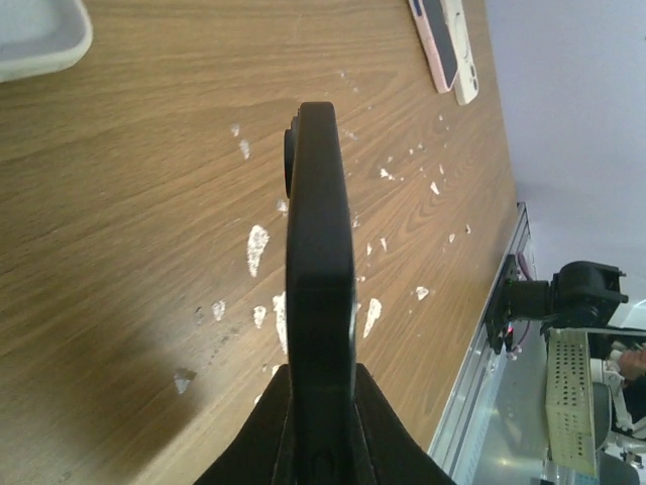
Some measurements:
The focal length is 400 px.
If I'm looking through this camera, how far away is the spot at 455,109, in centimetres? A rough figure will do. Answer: The camera is separated from the spot at 455,109 by 50 cm.
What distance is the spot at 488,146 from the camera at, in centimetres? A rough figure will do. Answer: The distance between the lens and the spot at 488,146 is 62 cm.
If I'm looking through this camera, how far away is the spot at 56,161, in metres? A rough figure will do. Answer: The spot at 56,161 is at a depth of 0.14 m.
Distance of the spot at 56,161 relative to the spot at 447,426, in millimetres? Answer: The segment joining the spot at 447,426 and the spot at 56,161 has a length of 426 mm.
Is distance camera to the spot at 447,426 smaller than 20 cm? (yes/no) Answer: no
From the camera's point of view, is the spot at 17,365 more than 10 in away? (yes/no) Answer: no
